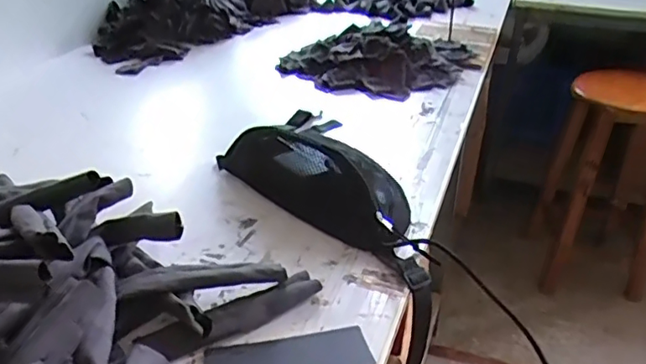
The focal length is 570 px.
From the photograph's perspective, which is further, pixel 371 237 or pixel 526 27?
pixel 526 27

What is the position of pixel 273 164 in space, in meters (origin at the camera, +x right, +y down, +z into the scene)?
(-0.068, -0.024, 0.774)

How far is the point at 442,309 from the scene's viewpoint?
163.7cm

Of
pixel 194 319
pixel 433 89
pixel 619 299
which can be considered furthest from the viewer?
pixel 619 299

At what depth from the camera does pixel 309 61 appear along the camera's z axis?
1136 mm

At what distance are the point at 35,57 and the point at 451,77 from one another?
86.4cm

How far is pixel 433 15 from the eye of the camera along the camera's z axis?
1.460 m

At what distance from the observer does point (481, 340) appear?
1599 millimetres

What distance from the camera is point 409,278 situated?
618 mm

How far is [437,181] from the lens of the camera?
0.812m

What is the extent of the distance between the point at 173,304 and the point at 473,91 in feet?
2.509

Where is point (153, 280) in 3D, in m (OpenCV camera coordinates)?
(-0.163, 0.094, 0.542)

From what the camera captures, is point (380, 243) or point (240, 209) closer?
point (380, 243)

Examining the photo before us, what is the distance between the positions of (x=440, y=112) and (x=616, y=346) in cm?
101.8

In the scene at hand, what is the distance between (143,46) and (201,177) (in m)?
0.565

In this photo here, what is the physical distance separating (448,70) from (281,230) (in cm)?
59.4

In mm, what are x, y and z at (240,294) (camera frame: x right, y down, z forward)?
(-86, 118, 590)

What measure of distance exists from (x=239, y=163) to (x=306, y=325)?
0.321 metres

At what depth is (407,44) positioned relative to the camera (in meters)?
1.147

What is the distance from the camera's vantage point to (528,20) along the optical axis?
160.9 centimetres

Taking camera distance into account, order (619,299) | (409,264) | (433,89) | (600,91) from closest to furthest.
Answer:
(409,264) < (433,89) < (600,91) < (619,299)

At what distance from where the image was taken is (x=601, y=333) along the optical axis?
1668 mm

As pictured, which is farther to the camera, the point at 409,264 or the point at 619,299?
the point at 619,299
